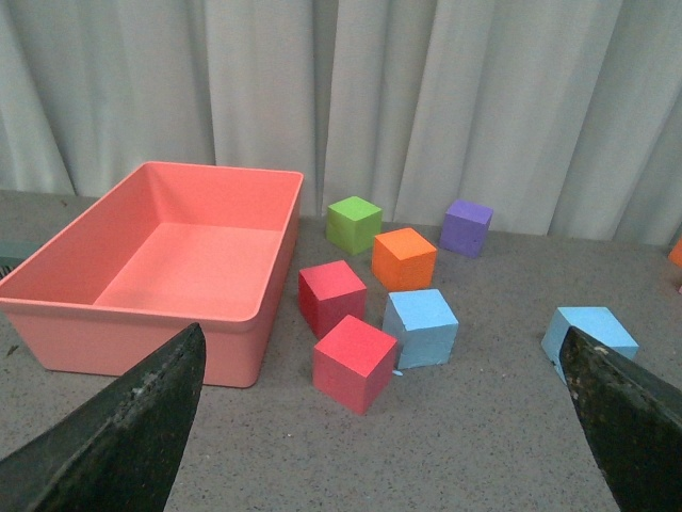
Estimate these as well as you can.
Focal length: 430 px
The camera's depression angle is 33°.
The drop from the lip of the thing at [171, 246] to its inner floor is 10.2 centimetres.
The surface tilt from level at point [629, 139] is 89°.
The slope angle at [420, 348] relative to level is 88°.
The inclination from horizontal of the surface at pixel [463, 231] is 88°.
